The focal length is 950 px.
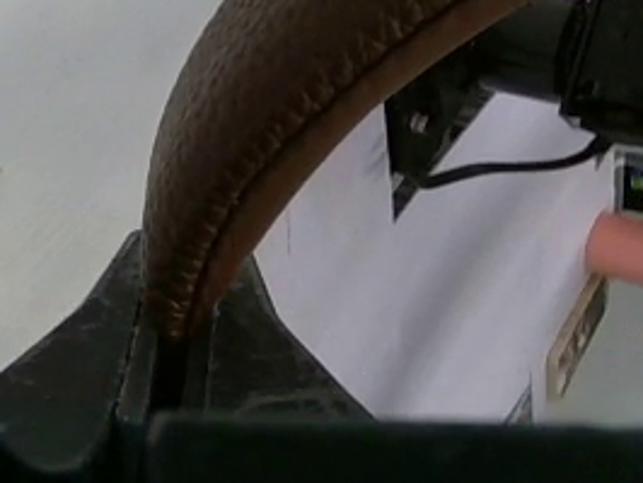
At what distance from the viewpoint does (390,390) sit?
63.2cm

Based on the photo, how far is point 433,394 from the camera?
714 mm

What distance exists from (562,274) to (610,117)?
45.9 centimetres

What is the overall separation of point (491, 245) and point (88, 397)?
0.67 metres

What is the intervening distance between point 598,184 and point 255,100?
0.92m

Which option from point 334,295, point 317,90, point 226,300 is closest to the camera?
point 317,90

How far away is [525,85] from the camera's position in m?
0.55

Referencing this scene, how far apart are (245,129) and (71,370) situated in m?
0.03

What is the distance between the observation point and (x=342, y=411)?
83mm

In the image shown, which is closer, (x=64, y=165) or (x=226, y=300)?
(x=226, y=300)

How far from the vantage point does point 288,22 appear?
0.295ft

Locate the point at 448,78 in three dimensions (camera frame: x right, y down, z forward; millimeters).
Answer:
(72, -94, 547)

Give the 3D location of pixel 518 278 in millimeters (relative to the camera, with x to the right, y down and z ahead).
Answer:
(162, 29, 815)

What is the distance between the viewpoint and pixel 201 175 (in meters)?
0.10

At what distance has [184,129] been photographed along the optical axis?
0.325 feet

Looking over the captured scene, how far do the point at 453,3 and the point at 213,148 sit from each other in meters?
0.03

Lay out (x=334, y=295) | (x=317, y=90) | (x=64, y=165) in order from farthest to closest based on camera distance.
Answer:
(x=334, y=295), (x=64, y=165), (x=317, y=90)

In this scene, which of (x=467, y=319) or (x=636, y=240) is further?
(x=636, y=240)

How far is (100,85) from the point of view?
1.036 feet

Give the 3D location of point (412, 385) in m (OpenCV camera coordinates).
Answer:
(0.060, 0.096, 0.667)

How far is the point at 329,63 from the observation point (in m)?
0.09

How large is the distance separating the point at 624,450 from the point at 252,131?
6.0 cm
